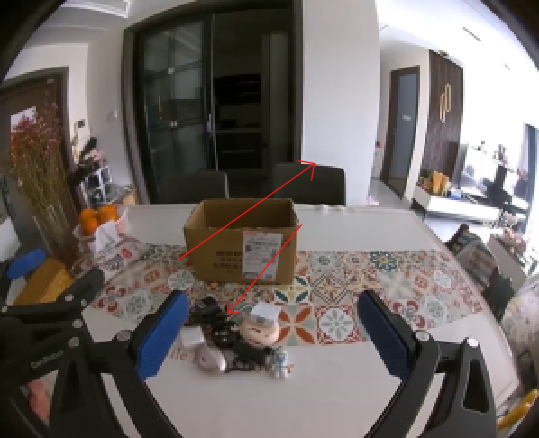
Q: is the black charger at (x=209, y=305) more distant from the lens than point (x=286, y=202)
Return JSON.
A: {"answer": false}
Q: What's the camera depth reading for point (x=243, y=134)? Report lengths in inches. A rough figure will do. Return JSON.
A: {"answer_in": 84}
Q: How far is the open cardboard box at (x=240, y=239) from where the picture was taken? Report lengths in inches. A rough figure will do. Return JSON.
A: {"answer_in": 16}
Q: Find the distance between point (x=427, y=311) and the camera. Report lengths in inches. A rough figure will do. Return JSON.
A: {"answer_in": 15}
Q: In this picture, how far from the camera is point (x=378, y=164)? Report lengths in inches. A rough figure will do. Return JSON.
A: {"answer_in": 132}
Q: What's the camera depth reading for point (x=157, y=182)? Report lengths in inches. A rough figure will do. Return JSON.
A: {"answer_in": 71}
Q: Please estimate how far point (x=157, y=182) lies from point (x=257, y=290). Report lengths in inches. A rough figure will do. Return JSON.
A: {"answer_in": 73}
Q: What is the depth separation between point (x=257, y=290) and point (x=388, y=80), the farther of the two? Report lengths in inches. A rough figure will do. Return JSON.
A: {"answer_in": 78}
